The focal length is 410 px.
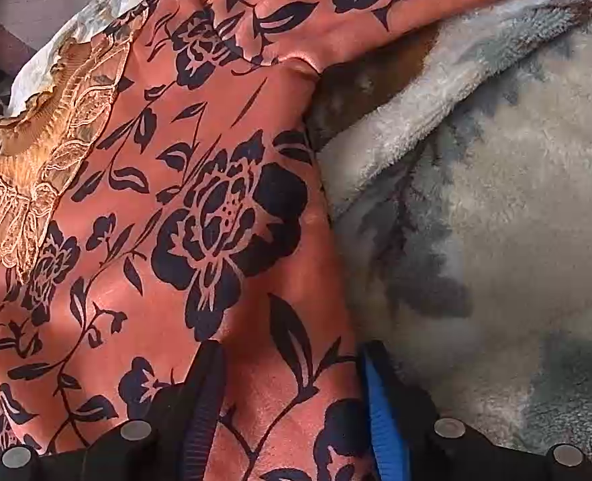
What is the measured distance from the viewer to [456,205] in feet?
0.42

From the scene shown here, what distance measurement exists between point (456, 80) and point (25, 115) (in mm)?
362

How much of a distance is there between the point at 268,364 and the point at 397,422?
54 millimetres

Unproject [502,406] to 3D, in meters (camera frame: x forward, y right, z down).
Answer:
(0.099, 0.058, 0.046)

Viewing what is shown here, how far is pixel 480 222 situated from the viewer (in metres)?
0.12

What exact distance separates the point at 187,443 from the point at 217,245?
0.08 metres

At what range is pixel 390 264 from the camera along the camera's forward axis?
0.438 ft

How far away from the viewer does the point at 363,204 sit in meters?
0.15

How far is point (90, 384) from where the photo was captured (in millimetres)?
171

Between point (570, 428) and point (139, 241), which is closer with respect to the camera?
point (570, 428)

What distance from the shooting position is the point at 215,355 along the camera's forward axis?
0.374 feet

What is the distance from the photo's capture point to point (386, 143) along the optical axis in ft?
0.45

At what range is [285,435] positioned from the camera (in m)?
0.12

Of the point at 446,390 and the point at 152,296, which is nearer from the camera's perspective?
the point at 446,390

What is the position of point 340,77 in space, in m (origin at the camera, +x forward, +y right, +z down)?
(0.178, 0.020, -0.074)

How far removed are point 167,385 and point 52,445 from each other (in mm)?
86

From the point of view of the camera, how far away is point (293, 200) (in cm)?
13.9

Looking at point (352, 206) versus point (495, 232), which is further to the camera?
point (352, 206)

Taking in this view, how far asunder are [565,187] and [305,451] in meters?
0.11

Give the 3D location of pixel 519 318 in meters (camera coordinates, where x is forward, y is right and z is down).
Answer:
(0.105, 0.064, 0.022)

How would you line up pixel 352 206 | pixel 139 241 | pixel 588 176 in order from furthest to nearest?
pixel 139 241
pixel 352 206
pixel 588 176

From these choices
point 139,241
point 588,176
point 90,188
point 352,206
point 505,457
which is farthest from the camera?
point 90,188

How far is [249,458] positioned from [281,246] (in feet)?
0.23
